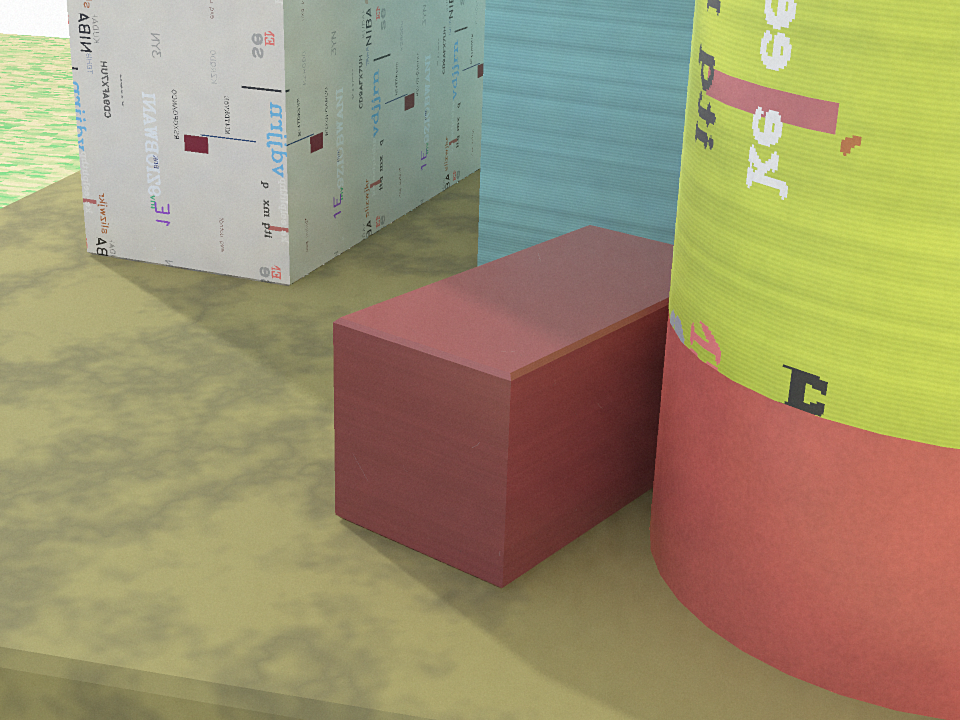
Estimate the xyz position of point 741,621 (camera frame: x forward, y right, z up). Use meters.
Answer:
(0.196, 0.038, -0.038)

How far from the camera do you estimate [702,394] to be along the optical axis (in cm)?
19.5

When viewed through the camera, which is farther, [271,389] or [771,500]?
[271,389]

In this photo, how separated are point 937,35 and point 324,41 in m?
0.205

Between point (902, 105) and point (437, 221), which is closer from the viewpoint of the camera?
point (902, 105)

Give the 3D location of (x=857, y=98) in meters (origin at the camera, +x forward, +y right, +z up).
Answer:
(0.162, 0.045, 0.031)

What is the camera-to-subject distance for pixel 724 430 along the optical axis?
191 mm

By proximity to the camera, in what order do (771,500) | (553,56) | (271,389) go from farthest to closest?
(553,56) → (271,389) → (771,500)

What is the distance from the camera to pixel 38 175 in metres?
3.359

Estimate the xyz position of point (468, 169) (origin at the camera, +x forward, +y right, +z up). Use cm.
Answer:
(44.2, -0.4, 6.2)

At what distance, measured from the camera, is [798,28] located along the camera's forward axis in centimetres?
16.6

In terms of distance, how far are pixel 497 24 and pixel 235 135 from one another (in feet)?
0.228

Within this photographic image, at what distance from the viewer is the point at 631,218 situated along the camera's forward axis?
0.311 meters

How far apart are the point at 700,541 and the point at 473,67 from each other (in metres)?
0.262

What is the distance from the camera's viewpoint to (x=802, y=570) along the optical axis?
18.6cm

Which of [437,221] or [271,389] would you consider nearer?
[271,389]

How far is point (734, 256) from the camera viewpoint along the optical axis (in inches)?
7.22

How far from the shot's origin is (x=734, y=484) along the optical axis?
0.192m

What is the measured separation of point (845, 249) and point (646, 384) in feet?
0.219

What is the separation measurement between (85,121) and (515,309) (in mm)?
169

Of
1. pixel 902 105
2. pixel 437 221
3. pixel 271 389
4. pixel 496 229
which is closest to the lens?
pixel 902 105

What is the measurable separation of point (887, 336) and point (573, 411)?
2.30 inches

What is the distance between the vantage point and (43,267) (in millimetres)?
347
